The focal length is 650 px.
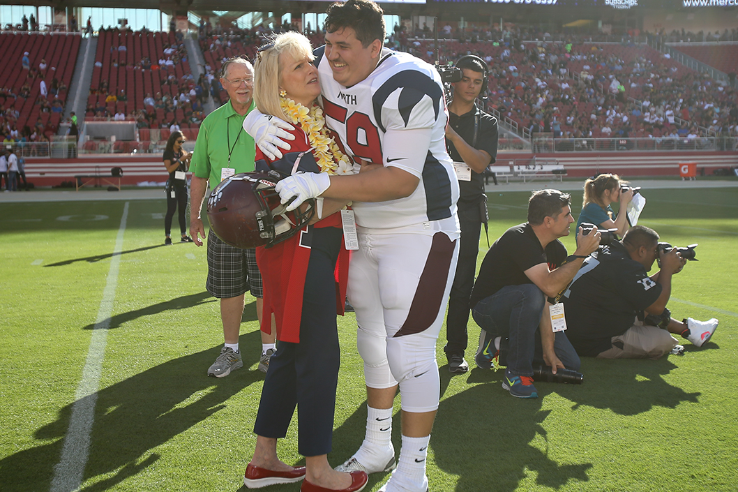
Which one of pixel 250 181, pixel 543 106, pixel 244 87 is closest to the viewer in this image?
pixel 250 181

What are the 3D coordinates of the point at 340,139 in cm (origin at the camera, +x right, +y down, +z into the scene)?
(-13, -47, 287)

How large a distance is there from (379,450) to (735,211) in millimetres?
14212

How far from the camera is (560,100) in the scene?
35186mm

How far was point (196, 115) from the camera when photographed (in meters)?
28.2

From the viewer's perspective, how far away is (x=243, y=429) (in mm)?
3522

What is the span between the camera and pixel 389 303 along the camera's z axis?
278cm

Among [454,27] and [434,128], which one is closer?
[434,128]

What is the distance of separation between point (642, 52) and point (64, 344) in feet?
146

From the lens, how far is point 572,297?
4799 millimetres

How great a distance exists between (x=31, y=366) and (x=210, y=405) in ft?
5.06

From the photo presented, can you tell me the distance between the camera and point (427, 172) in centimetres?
277

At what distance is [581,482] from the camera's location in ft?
9.82

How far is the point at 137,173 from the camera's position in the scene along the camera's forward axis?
25716 millimetres

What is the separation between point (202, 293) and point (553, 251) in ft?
13.4

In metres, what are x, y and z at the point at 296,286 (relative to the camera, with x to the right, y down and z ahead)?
(-0.31, 0.17, 2.70)

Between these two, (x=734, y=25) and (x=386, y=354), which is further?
(x=734, y=25)

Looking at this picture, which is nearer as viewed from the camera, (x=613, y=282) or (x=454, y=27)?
(x=613, y=282)

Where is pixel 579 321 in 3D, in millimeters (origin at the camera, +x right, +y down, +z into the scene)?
(1519, 544, 4728)

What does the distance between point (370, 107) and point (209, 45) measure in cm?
3607

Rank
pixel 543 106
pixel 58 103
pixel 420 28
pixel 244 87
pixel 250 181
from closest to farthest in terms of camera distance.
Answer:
pixel 250 181
pixel 244 87
pixel 58 103
pixel 543 106
pixel 420 28

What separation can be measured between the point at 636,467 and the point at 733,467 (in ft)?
1.46

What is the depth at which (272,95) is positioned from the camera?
2.72 m
